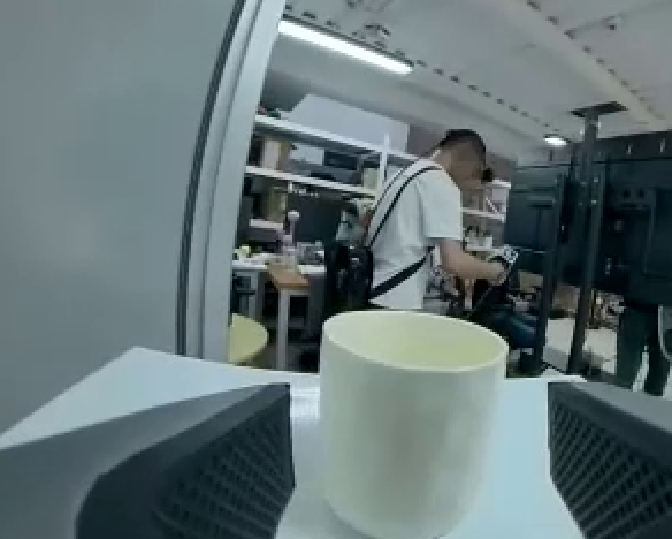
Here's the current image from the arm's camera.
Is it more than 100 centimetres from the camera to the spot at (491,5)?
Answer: Yes.
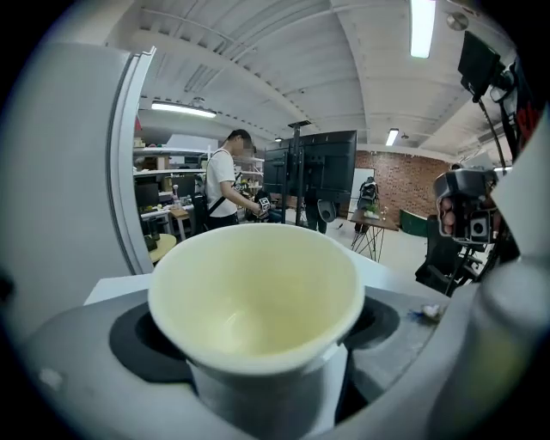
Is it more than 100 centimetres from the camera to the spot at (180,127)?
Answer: Yes.
